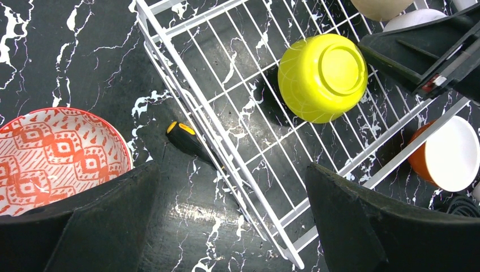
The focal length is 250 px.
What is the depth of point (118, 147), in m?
0.234
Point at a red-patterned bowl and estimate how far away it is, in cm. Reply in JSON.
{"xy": [65, 152], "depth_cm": 24.9}
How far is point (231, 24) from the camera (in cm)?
33.9
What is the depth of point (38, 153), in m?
0.236
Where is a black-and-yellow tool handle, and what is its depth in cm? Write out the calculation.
Location: (180, 133)
Opposite edges: (169, 127), (209, 156)
Size in the image = sqrt((209 - 169)**2 + (156 - 127)**2) = 49 px
Real size ~ 6.0 cm
Depth = focal length * real size / size in the image = 250 * 6.0 / 49 = 30.6 cm
